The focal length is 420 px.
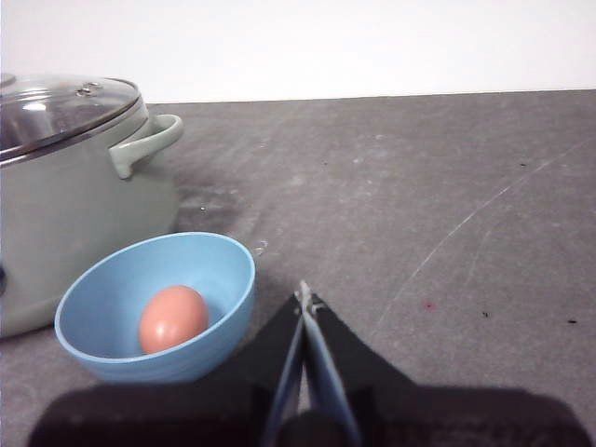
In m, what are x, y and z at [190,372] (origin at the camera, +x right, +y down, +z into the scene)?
(-0.063, 0.083, 0.232)

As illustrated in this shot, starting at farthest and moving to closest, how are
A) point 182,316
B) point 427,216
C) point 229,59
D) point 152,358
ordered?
point 229,59
point 427,216
point 182,316
point 152,358

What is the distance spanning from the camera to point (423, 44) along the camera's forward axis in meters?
0.690

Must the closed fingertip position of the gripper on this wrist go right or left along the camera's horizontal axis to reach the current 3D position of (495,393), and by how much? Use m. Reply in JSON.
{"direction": "right", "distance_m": 0.026}

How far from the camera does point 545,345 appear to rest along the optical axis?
0.855 feet

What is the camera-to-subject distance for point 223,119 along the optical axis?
0.732 meters

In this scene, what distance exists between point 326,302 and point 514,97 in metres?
0.533

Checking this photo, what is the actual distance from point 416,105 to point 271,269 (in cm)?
45.0

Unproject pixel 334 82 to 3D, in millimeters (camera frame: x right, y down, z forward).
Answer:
(53, -253, 762)

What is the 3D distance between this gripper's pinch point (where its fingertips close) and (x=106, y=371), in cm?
14.3

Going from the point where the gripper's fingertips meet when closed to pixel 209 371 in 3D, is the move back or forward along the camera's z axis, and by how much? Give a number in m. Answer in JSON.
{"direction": "forward", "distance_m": 0.110}

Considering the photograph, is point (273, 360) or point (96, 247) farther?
point (96, 247)

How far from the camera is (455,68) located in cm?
69.7

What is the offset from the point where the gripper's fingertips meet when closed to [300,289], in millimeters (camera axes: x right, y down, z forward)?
(-4, 25, 187)

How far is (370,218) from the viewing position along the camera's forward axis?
40.8 cm

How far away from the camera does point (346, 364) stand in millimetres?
87

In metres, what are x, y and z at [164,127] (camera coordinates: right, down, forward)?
(-0.117, -0.079, 0.350)

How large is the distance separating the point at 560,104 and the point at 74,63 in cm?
90.1

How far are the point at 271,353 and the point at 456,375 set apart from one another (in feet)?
0.644

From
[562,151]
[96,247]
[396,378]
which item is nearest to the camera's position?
[396,378]

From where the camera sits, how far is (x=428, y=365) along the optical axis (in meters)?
0.258

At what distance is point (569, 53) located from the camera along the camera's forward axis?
64.3 cm

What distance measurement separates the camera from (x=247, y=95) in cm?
81.8

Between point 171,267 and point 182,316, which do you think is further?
point 171,267

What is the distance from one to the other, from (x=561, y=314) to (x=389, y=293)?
112 mm

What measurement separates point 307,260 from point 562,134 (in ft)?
1.257

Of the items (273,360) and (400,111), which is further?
(400,111)
